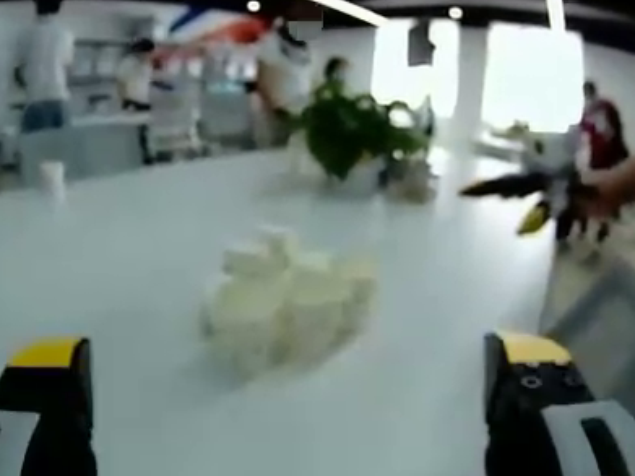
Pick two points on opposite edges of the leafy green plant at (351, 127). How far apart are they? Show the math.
Actual size ≈ 27.6 cm
Endpoints: (310, 151), (398, 102)
Apparent size = √((398 - 310)² + (151 - 102)²) = 101 px
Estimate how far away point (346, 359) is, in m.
0.355
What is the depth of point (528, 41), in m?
3.913
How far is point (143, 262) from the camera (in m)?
0.539
